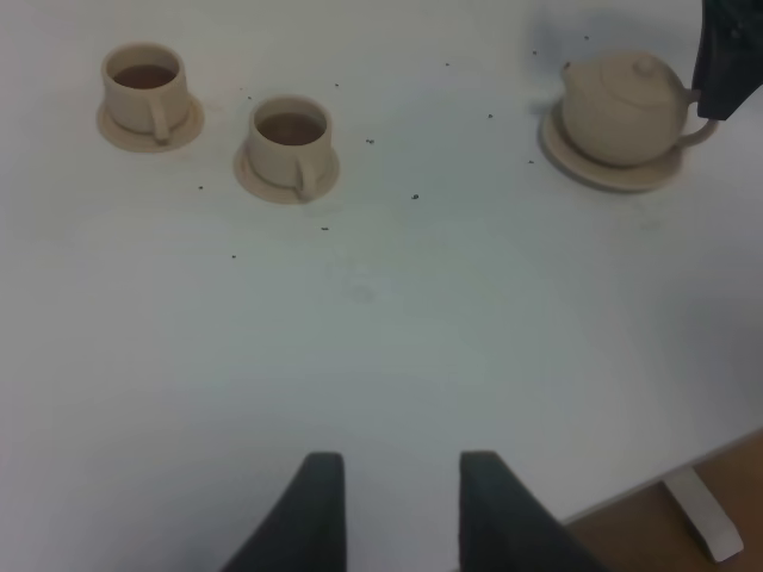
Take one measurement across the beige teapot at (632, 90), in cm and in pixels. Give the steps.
Real span ≈ 7.6 cm
Edges: (624, 52), (648, 160)
Span in the image = √((648 − 624)² + (160 − 52)²) = 111 px
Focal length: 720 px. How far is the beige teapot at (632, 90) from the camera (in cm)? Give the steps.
Distance = focal length × real span / span in the image = 720 × 7.6 / 111 = 49.3 cm
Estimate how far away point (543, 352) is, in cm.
42.1
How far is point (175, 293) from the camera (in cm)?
41.6
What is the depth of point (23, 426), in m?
0.357
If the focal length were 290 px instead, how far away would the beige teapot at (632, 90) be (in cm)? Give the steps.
Distance = focal length × real span / span in the image = 290 × 7.6 / 111 = 19.9 cm
